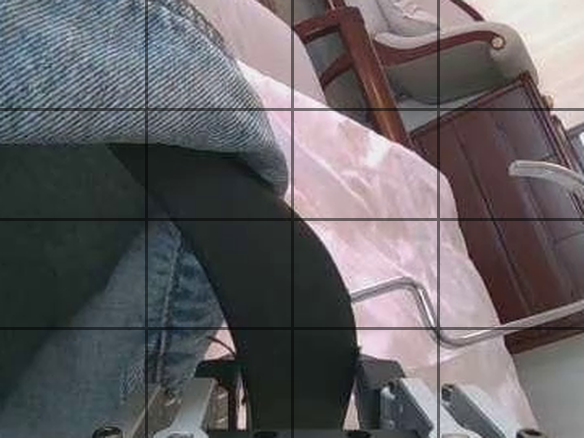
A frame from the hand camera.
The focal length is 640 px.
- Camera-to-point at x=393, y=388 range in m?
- Maybe 0.16 metres.
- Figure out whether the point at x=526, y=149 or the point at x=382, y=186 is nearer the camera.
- Closer: the point at x=382, y=186
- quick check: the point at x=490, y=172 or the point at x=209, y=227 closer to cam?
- The point at x=209, y=227, I think.
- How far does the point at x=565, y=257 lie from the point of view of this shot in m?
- Roughly 2.76 metres.
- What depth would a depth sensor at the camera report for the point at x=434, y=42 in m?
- Depth: 2.82 metres.
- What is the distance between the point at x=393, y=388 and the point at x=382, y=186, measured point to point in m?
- Around 0.95 metres, point to point.
